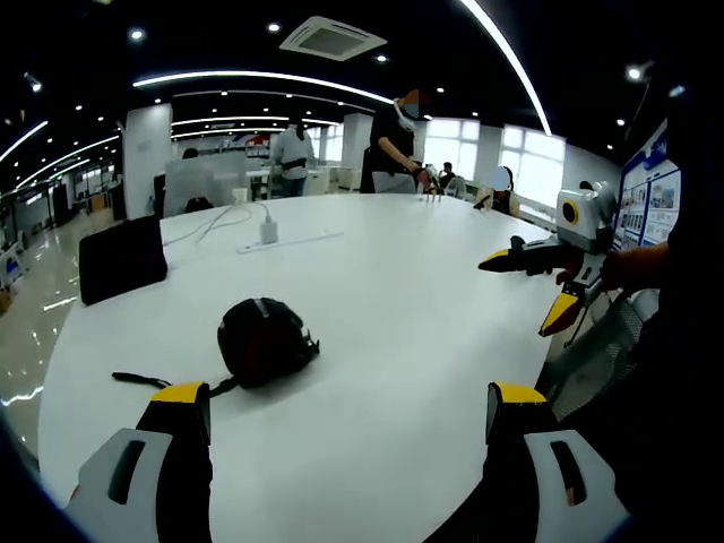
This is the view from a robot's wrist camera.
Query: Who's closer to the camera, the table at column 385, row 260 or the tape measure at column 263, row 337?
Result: the tape measure
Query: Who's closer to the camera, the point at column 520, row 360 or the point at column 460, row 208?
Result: the point at column 520, row 360
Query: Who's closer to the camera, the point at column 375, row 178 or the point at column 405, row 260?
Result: the point at column 405, row 260
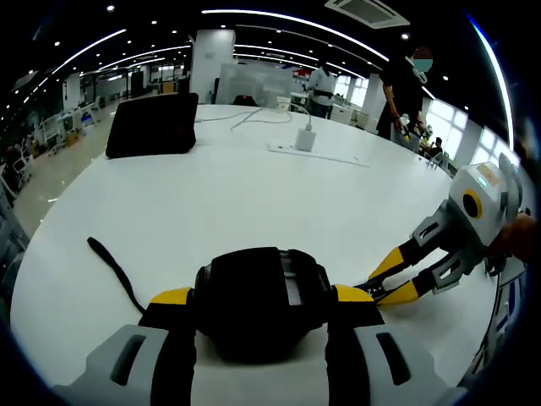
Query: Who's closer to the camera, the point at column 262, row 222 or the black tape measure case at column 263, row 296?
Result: the black tape measure case at column 263, row 296
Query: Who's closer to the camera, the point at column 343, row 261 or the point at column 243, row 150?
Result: the point at column 343, row 261
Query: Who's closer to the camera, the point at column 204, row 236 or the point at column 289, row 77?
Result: the point at column 204, row 236
